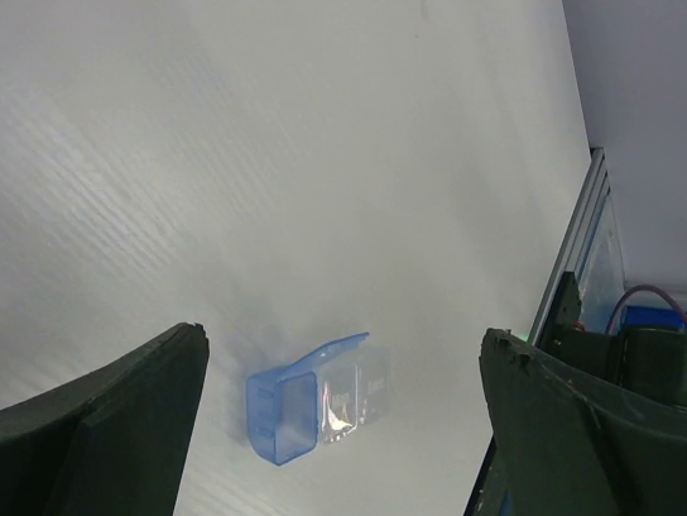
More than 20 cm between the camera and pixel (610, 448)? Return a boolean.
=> false
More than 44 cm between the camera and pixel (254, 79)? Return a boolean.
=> false
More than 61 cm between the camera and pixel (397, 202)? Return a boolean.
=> false
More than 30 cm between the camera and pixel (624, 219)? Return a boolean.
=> true
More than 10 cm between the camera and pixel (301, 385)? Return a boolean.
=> true
